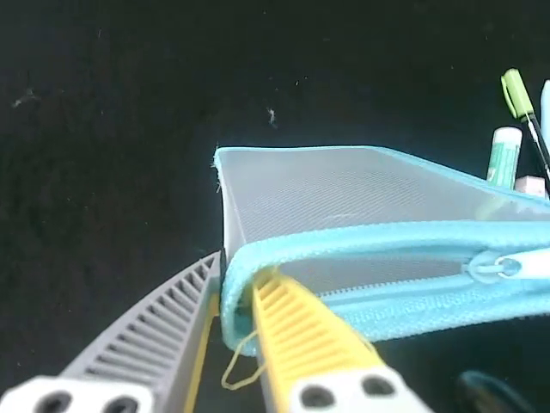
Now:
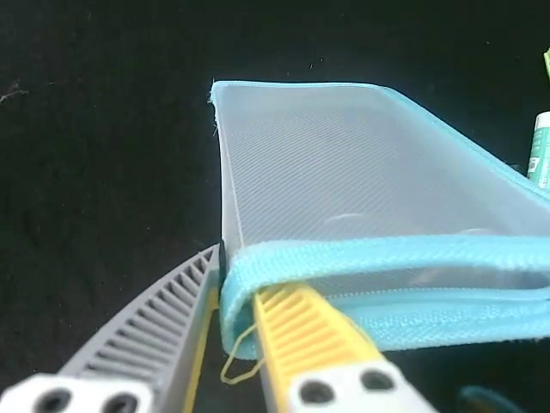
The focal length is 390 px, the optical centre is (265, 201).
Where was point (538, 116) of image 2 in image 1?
[495, 132]
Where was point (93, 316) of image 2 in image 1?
[91, 301]
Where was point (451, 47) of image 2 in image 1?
[420, 72]
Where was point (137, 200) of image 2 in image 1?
[137, 198]
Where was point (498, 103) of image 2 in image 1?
[460, 121]
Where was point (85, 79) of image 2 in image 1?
[93, 89]
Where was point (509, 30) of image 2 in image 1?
[471, 58]
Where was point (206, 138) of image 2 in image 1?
[201, 144]
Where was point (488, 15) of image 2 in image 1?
[453, 44]
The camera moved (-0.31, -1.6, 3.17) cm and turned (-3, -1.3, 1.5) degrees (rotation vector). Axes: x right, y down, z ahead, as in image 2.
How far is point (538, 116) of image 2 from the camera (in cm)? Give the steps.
Same point in image 1: (495, 132)
Lens distortion: small
Corrected for the turn = (495, 132) rotated by (3, 1.3, -1.5) degrees = (508, 103)
Disparity in x = 508 - 538 = -30 px
Pixels from centre = 508 - 265 = 243 px
Depth = (focal length · move right - pixels from centre · move ahead) / disparity = (390 · (-0.31) - 243 · 3.17) / (-30) = (-120.9 - 770.31) / (-30) = -891.21 / (-30) = 29.7 cm
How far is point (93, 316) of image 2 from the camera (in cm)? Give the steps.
Same point in image 1: (91, 301)
Lens distortion: small
Corrected for the turn = (91, 301) rotated by (3, 1.3, -1.5) degrees = (106, 283)
Disparity in y = 283 - 316 = -33 px
Pixels from centre = 283 - 201 = 82 px
Depth = (focal length · move down - pixels from centre · move ahead) / disparity = (390 · (-1.6) - 82 · 3.17) / (-33) = (-624 - 259.94) / (-33) = -883.94 / (-33) = 26.8 cm
